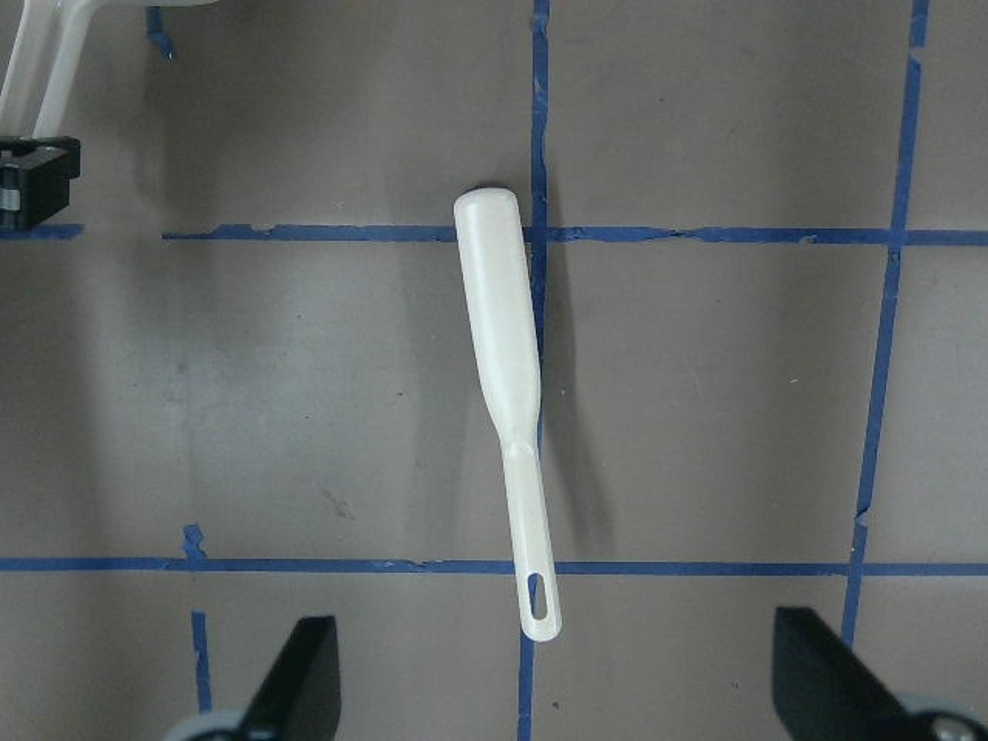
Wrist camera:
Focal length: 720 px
Own-frame vertical gripper shift toward the brush handle at pixel (488,223):
Up
end effector lateral offset to the brush handle at pixel (488,223):
Left: 1.8 cm
forward distance from the jaw tips along the gripper's pointing direction to the brush handle at pixel (488,223):
28.9 cm
